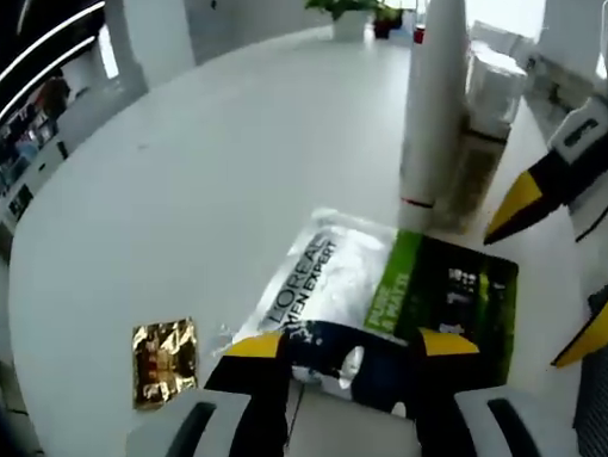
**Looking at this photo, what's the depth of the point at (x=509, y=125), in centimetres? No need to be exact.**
~9 cm

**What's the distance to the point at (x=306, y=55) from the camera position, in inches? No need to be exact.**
~24 in

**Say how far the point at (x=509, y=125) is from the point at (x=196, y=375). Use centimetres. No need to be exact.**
~23 cm

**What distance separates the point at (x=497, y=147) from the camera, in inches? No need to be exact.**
~4 in

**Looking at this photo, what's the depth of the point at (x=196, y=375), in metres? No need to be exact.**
~0.13 m

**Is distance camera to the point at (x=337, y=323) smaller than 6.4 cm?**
no

